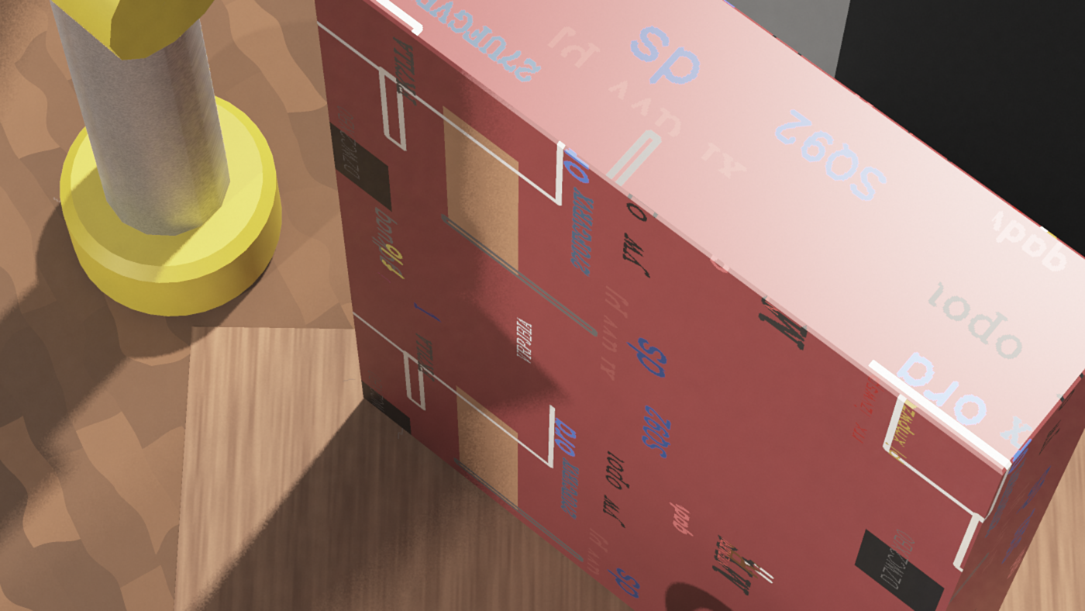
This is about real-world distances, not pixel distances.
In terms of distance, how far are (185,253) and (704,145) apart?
30.4 cm

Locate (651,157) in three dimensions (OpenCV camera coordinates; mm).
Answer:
(25, -34, 716)

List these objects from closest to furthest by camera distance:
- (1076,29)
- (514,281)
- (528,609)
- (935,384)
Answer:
(935,384) < (514,281) < (528,609) < (1076,29)

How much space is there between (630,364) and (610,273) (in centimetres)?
4.7

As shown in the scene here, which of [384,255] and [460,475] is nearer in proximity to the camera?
[384,255]

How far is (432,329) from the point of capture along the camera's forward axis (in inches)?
35.12

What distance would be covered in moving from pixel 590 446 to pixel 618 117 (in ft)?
0.572

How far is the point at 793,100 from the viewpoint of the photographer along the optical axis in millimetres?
723

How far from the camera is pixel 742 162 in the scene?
2.350ft

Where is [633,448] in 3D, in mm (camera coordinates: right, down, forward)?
(25, 40, 849)

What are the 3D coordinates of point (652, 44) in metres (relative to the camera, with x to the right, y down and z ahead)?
(0.026, -0.062, 0.728)

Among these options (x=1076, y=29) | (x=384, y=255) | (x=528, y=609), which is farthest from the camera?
(x=1076, y=29)

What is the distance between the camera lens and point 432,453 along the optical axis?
0.991m

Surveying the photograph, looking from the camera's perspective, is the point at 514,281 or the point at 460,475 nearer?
the point at 514,281

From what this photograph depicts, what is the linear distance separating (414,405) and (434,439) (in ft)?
0.061

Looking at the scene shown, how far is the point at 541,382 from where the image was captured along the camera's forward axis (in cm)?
86.0

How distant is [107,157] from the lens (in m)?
0.940

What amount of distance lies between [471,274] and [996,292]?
17.7 centimetres

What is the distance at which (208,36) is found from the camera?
1051mm

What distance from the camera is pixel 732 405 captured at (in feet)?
2.527

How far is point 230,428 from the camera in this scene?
994mm

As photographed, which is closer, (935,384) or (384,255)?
(935,384)

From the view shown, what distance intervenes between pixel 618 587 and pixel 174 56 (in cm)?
22.0
